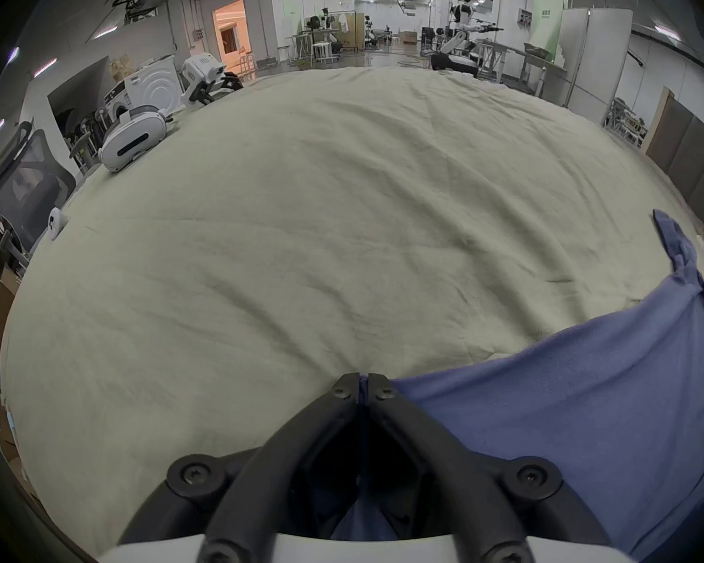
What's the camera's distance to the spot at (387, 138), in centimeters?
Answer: roughly 22.2 centimeters
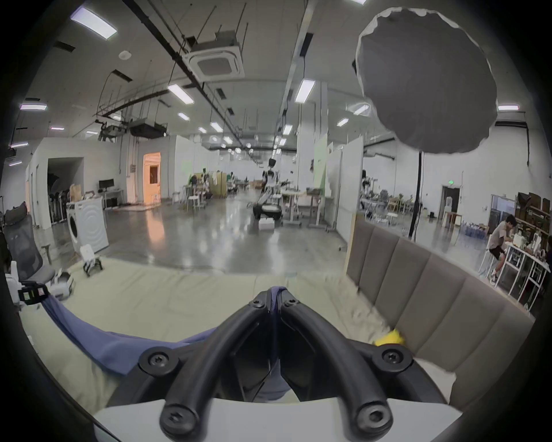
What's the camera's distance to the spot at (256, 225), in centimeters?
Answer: roughly 358.7 centimeters
